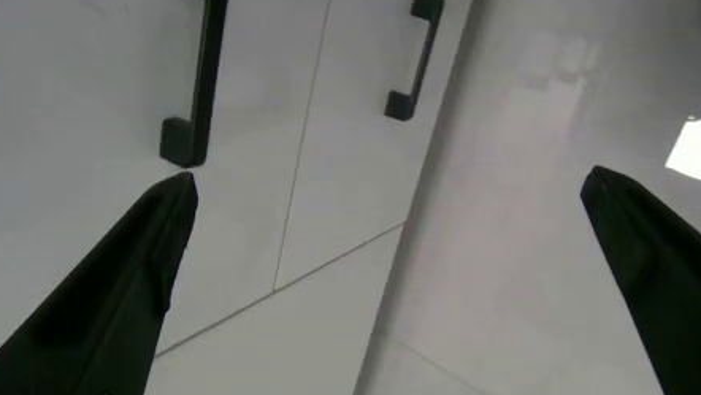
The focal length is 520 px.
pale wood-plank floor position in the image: No pale wood-plank floor in this image
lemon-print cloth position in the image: Not visible
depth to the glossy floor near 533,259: 61 cm
